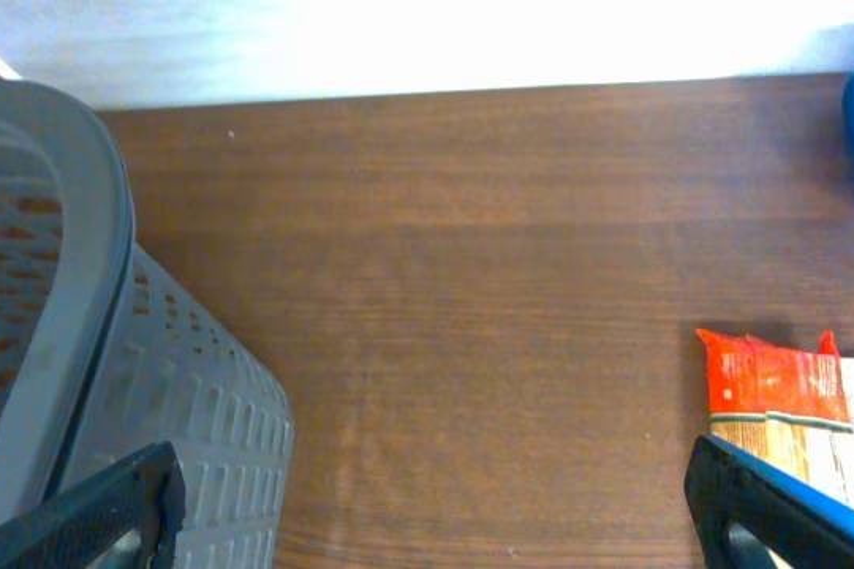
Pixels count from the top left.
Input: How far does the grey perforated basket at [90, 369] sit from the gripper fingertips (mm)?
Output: 106 millimeters.
